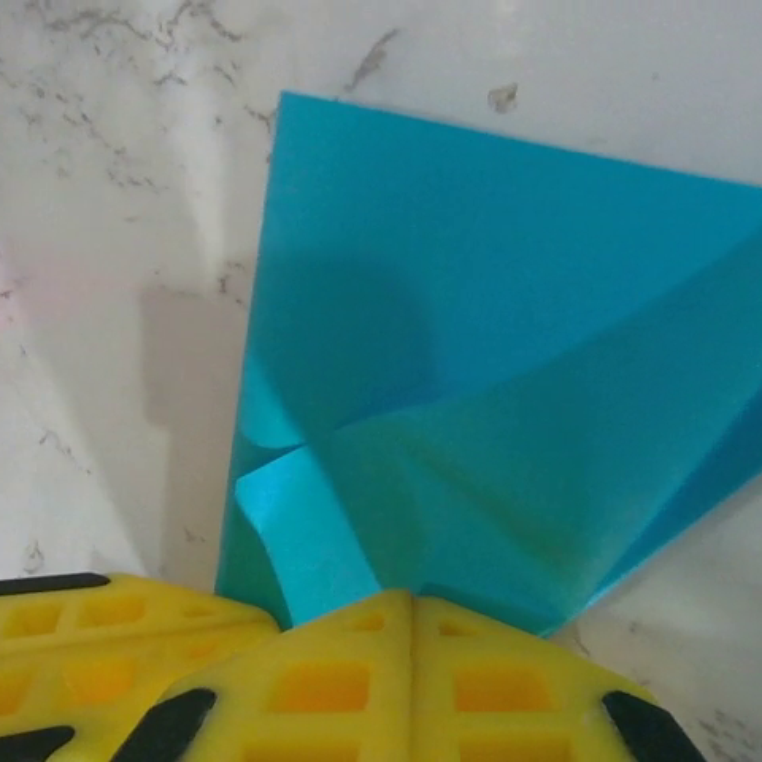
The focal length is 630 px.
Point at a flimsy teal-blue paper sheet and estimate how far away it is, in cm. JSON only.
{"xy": [527, 353], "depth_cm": 7.6}
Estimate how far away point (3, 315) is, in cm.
16.2
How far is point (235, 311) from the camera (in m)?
0.11
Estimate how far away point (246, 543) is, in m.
0.11
